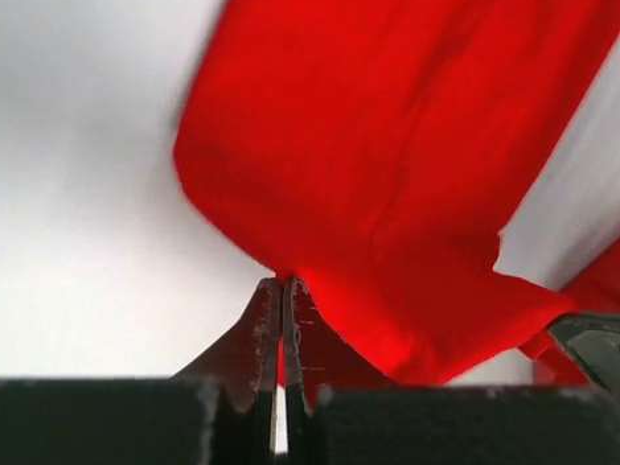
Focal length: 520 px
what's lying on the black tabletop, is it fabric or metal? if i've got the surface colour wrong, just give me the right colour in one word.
white

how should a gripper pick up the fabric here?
pinch an edge and lift gently

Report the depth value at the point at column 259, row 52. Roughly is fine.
Approx. 19 cm

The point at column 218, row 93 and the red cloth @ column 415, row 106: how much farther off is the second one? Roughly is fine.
Approx. 6 cm

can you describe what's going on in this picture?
a piece of red fabric is spread over a pale surface, with dark gripper fingers reaching in from the bottom edge. another dark gripper-like part is at the right, touching or very near a corner of the fabric. the image is a bit blurry.

